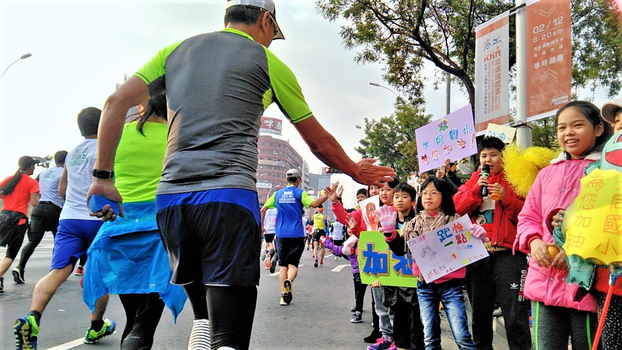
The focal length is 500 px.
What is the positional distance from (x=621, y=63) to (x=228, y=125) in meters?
2.19

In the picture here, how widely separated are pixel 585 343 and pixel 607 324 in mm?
264

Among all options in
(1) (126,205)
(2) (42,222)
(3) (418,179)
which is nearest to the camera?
(1) (126,205)

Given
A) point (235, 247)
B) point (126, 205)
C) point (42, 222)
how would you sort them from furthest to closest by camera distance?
point (42, 222), point (126, 205), point (235, 247)

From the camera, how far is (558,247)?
232 cm

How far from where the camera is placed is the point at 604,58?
10.2 m

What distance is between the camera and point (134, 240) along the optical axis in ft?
9.73

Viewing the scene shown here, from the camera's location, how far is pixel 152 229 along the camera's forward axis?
2.94 metres

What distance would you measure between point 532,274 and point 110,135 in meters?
2.15

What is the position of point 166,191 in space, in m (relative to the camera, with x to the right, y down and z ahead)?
(-0.54, 0.06, 1.88)

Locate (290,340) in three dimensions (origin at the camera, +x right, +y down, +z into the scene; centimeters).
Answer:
(-20, 161, 487)

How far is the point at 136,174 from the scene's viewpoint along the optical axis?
2982 mm

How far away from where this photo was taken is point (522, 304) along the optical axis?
3.64 m

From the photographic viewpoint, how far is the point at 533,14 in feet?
20.5

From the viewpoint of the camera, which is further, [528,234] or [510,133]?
[510,133]

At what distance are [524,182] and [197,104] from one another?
2.13 meters

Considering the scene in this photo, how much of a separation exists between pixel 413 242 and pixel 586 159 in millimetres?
1741

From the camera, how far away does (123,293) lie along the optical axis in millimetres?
2912

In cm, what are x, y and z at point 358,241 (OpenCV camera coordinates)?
(50, 69, 522)

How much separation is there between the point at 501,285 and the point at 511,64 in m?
10.7

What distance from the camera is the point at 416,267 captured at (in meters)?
3.99

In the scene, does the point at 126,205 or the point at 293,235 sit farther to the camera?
the point at 293,235

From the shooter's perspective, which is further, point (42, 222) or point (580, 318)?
point (42, 222)
